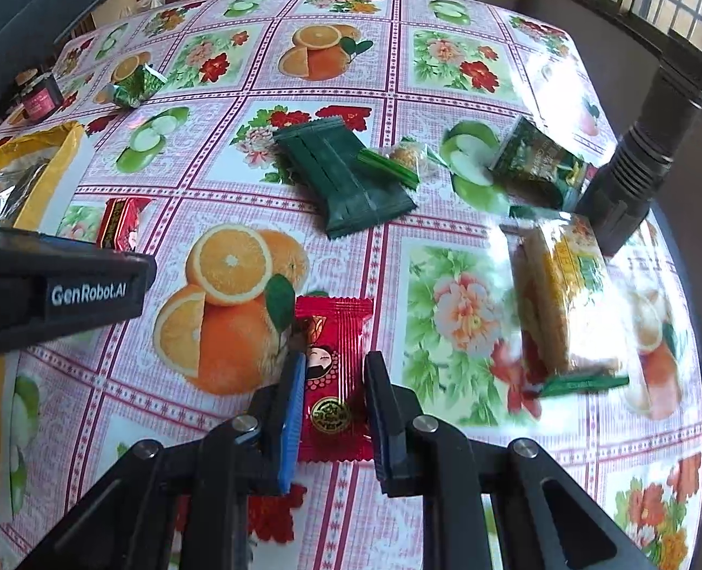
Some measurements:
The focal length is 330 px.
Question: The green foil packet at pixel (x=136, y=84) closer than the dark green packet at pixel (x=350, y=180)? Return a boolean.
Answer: False

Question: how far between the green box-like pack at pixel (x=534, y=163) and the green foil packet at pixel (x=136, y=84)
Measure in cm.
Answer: I'd say 33.0cm.

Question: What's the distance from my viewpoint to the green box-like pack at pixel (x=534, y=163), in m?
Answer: Looks like 0.185m.

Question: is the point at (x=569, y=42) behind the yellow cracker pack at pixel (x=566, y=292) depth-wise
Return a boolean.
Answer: True

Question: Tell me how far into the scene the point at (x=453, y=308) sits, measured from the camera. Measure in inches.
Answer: 5.9in.

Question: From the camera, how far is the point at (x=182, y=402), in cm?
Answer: It's roughly 12.3cm from the lens.

